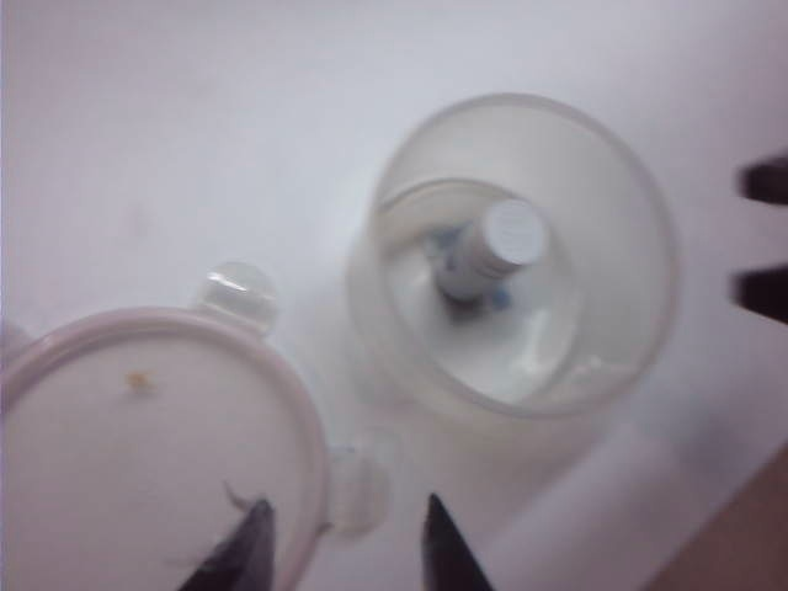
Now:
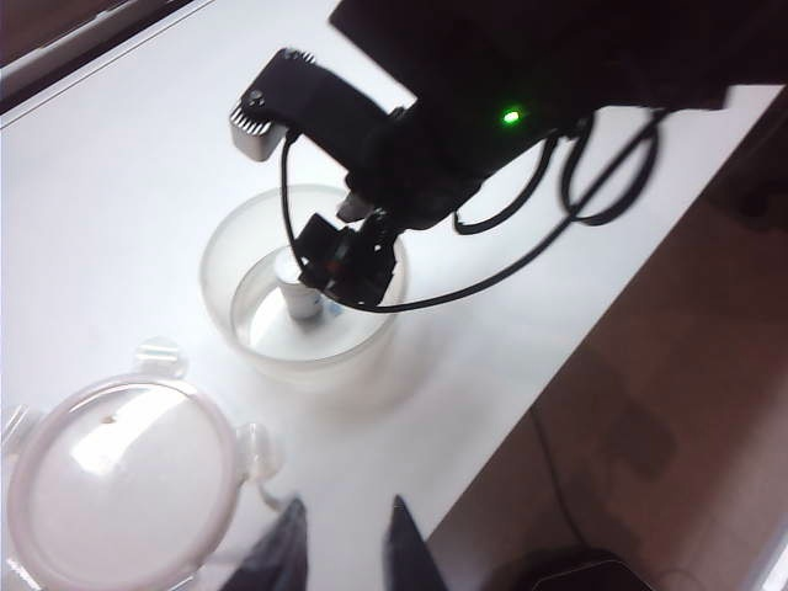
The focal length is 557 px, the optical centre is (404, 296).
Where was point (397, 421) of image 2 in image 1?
[549, 495]
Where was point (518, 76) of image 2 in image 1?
moved
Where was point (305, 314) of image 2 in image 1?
[463, 295]
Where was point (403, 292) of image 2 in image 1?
[605, 312]
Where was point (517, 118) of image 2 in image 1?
moved
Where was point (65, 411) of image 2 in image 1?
[68, 340]
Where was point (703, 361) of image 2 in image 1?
hidden
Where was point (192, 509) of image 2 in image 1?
hidden
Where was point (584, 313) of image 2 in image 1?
out of view
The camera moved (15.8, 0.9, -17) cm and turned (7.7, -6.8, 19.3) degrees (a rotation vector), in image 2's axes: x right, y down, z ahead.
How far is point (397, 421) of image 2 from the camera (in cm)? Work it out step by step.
Same point in image 1: (549, 495)
Lens distortion: small
Without the rotation = (549, 495) rotated by (-7.7, 6.8, -19.3) degrees = (709, 516)
Disparity in x = 709 - 397 = 312 px
Pixels from centre = 709 - 404 = 305 px
Depth = (focal length * move right - pixels from centre * move ahead) / disparity = (557 * 15.8 - 305 * (-17)) / 312 = (8800.6 - (-5185)) / 312 = 13985.6 / 312 = 44.8 cm
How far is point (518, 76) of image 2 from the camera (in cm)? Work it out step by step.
Same point in image 1: it moved, so can't triangulate
Depth: about 22.0 cm
